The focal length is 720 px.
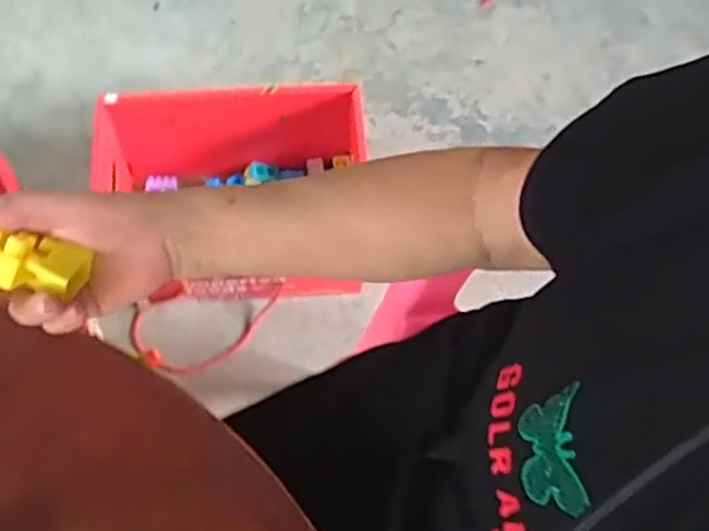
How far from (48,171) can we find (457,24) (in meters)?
0.768

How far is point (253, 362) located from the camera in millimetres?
1067

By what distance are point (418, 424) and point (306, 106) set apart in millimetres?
642

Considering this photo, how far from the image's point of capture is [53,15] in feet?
4.087

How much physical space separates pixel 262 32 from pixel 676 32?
0.766m

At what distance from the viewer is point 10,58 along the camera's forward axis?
1.283 meters

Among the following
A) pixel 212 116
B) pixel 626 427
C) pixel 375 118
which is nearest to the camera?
pixel 626 427

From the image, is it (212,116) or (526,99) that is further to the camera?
(526,99)

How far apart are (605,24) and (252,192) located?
112.2cm

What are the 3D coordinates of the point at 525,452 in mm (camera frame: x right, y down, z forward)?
(77, 84, 331)

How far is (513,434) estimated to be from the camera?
342 mm

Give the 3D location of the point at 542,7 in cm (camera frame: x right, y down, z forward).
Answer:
(34.4, -47.6, 135.7)

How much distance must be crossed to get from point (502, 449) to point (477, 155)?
0.185 meters

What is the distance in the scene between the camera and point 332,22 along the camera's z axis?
1.318 m

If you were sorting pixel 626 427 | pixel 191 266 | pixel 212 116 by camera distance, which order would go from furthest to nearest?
pixel 212 116, pixel 191 266, pixel 626 427

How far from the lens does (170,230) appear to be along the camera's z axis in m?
0.427

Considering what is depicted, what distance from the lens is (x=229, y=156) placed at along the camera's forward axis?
1.121 meters

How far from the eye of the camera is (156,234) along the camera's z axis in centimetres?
42.4

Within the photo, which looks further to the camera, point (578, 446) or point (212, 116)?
point (212, 116)

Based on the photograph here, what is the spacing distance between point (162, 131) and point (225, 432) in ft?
2.220

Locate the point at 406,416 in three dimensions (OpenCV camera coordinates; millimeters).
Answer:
(36, 106, 513)

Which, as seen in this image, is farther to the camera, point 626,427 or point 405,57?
point 405,57

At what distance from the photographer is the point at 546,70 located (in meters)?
1.297
